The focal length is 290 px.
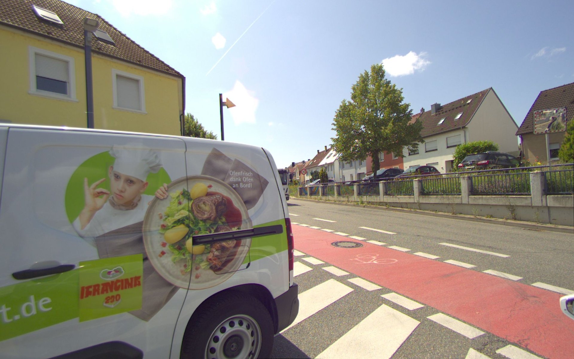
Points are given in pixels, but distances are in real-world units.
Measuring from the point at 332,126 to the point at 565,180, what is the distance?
47.5 ft

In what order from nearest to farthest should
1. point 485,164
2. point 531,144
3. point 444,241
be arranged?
point 444,241
point 485,164
point 531,144

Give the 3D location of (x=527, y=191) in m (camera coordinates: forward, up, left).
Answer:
(10.63, -0.35, -8.60)

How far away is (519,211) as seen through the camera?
35.5 ft

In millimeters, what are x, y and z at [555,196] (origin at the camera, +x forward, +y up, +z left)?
(9794, -473, -8876)

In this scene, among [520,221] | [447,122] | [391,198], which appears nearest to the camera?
[520,221]

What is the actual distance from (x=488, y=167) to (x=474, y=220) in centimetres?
248

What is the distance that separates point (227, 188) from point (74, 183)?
2.98 ft

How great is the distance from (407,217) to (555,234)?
456cm

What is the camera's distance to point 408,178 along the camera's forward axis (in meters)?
16.0

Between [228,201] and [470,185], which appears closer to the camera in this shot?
[228,201]

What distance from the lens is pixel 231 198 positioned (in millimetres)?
2154

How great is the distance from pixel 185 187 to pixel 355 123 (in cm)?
1904

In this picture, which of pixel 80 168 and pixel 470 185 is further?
pixel 470 185

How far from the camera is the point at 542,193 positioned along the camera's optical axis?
10.2 metres

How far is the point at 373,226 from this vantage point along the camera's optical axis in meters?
9.69

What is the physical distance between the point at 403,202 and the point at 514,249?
30.1ft

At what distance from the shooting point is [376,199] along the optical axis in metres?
17.6

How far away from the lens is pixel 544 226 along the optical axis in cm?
974

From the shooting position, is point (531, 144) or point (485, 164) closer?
point (485, 164)

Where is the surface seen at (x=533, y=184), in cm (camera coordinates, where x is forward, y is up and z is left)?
(1034, -10, -859)

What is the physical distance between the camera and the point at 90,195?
5.50ft

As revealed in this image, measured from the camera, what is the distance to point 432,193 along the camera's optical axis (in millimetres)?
14064
